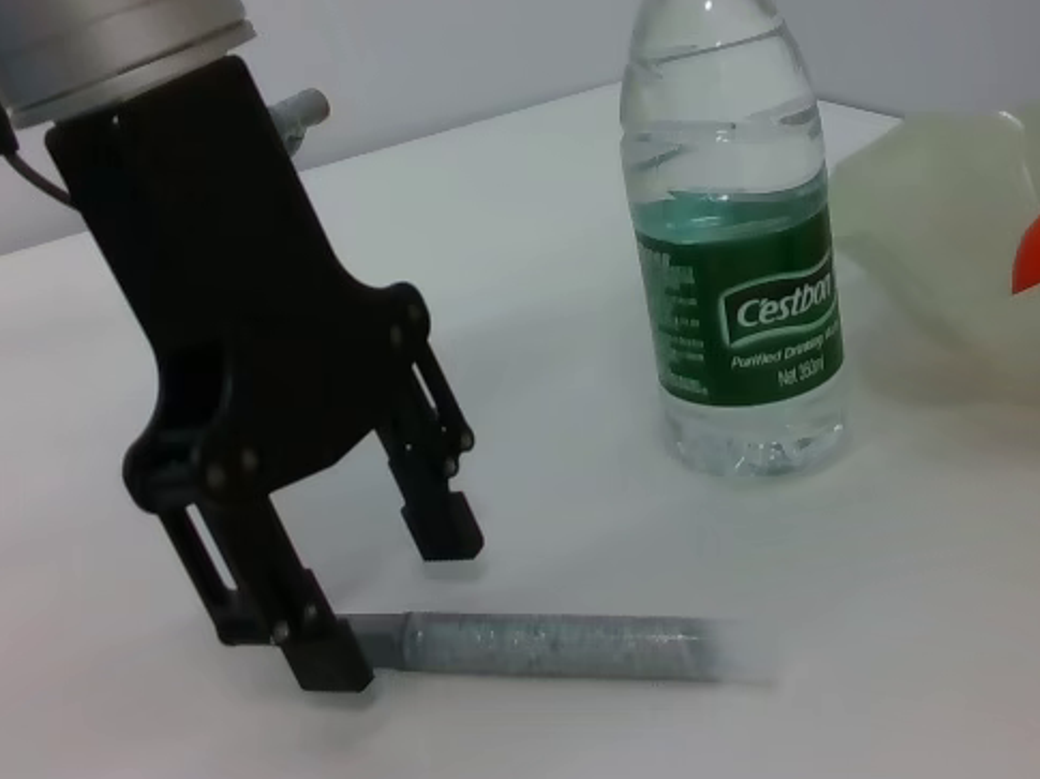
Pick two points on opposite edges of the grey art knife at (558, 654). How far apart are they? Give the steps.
True size ≈ 1.6 cm
Edges: (558, 676), (560, 616)
Apparent size = √((560 - 558)² + (676 - 616)²) = 60 px
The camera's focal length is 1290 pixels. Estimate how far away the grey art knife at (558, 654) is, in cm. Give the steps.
Depth = focal length · true size / apparent size = 1290 · 1.6 / 60 = 34.4 cm
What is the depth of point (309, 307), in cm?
30.4
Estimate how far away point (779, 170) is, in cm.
37.1
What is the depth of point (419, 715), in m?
0.34
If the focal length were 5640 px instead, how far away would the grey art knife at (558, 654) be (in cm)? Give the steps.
Depth = focal length · true size / apparent size = 5640 · 1.6 / 60 = 150.4 cm
